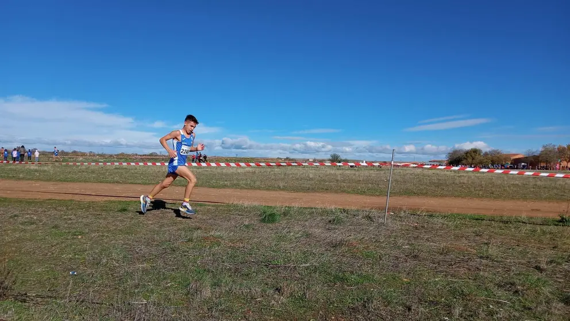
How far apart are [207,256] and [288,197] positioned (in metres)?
9.54

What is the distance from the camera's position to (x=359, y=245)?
599cm

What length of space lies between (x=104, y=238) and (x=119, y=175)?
780 inches

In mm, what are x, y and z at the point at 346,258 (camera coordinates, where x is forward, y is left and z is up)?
(5266, -854, -1355)

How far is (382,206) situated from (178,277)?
30.6 feet

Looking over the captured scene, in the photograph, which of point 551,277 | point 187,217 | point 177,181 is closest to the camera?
point 551,277

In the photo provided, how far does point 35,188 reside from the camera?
14.8m

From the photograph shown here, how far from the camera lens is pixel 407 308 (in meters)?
3.70

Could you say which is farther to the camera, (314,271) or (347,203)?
(347,203)

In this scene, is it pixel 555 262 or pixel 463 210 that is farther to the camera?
pixel 463 210

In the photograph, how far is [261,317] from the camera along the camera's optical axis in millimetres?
3484

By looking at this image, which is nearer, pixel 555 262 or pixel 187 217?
pixel 555 262

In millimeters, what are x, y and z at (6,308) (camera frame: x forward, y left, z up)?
(3410, 2499, -1320)

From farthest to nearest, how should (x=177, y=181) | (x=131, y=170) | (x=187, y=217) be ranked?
(x=131, y=170)
(x=177, y=181)
(x=187, y=217)

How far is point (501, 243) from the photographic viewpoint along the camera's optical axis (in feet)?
21.3

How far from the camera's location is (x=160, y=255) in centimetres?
521

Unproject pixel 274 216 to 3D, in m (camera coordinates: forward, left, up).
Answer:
(7.89, 0.21, -1.15)

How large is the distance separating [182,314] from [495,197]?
16771 millimetres

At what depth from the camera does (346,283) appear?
4.33 metres

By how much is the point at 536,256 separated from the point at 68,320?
607cm

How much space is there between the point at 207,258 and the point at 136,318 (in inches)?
71.0

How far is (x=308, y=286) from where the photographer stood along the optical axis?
4160 mm

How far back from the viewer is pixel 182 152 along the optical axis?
8312mm
